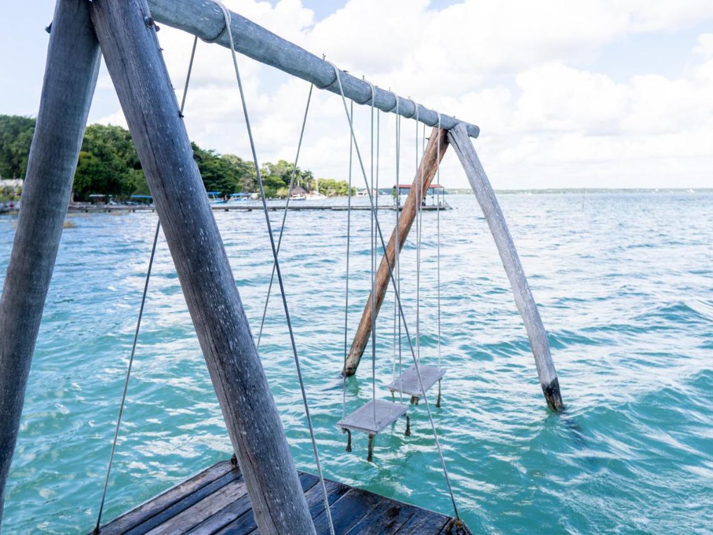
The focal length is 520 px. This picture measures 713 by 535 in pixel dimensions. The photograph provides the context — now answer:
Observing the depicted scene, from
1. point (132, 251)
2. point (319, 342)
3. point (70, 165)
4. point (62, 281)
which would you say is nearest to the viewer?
point (70, 165)

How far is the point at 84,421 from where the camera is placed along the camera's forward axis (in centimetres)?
631

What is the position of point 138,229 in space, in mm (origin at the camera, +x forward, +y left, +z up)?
(37108, 15704, 2701)

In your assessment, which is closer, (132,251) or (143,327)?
(143,327)

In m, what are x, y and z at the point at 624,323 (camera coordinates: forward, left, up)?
(11.31, -5.71, -1.19)

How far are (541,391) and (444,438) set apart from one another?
2.04 meters

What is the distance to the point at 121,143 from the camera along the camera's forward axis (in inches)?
2822

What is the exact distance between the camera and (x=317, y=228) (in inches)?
1542

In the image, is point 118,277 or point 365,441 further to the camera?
point 118,277

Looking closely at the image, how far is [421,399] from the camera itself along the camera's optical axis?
680cm

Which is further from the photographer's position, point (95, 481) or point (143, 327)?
point (143, 327)

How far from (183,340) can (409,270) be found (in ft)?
34.5

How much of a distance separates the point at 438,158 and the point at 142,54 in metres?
4.40

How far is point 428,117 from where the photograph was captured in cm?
521

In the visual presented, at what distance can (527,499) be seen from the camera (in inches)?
185

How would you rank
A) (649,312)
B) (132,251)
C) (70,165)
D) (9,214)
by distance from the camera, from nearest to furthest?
(70,165) → (649,312) → (132,251) → (9,214)

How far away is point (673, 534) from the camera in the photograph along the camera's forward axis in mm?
4283

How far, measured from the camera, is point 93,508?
453 cm

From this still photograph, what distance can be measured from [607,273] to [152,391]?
16.1 m

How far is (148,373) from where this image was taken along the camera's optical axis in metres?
7.89

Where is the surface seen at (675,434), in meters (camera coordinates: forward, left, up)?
(6.20, -3.71, -1.94)

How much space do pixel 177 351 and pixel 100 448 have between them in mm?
3345

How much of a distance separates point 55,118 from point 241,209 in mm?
61605
